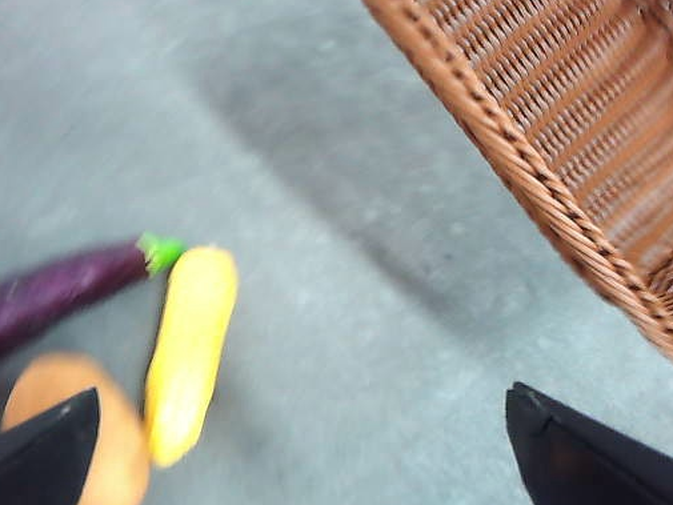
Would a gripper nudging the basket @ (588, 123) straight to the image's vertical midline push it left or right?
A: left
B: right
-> A
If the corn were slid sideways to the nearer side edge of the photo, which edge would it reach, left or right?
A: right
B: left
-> B
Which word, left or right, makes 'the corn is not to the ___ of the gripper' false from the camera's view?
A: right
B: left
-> B
